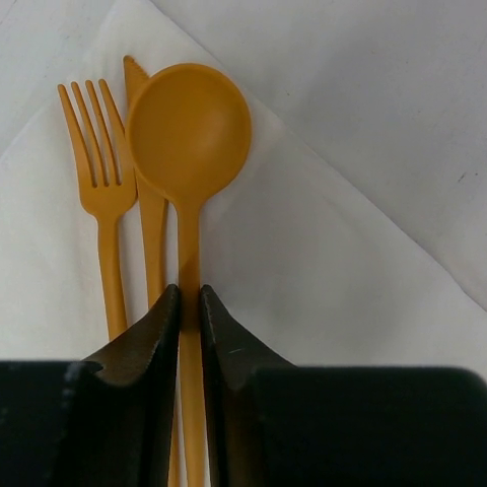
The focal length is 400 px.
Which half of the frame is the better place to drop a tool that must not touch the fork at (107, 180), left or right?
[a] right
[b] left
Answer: a
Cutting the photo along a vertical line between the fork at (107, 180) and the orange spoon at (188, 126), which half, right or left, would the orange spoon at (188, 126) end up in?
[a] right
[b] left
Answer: a
